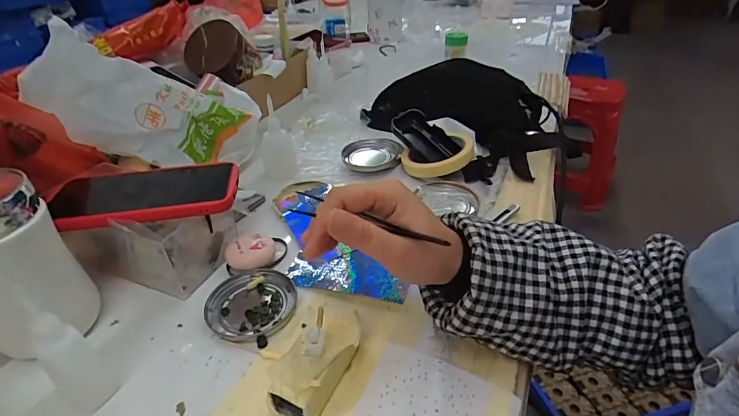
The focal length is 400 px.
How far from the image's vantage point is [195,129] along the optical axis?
482mm

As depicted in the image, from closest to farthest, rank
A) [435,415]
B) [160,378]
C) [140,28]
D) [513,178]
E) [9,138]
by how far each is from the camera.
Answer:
[435,415] < [160,378] < [9,138] < [513,178] < [140,28]

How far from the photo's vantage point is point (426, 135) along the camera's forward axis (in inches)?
22.89

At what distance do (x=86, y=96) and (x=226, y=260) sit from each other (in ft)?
0.766

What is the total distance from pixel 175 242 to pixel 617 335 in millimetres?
372

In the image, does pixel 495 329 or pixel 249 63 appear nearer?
pixel 495 329

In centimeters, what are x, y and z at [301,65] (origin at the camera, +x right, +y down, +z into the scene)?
(-13.6, -28.3, 80.0)

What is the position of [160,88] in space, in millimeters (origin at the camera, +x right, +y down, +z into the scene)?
(-234, -134, 451)

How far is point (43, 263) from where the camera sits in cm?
30.9

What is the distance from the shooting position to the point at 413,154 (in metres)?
0.556

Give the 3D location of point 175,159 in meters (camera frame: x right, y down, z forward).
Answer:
(-0.234, -0.058, 0.485)

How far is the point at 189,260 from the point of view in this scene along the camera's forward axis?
0.383 m

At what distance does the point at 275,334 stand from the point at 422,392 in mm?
131

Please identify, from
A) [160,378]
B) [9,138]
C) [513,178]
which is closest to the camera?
[160,378]

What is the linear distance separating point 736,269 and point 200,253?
1.405ft

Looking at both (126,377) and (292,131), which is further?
(292,131)

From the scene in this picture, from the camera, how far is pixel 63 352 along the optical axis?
0.884ft

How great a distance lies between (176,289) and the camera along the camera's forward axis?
1.238 ft

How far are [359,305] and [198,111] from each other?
30.1 cm

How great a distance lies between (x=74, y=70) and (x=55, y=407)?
1.050 feet

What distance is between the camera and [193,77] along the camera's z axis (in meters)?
0.667

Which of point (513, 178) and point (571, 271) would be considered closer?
point (571, 271)

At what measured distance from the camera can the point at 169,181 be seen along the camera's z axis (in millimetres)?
494
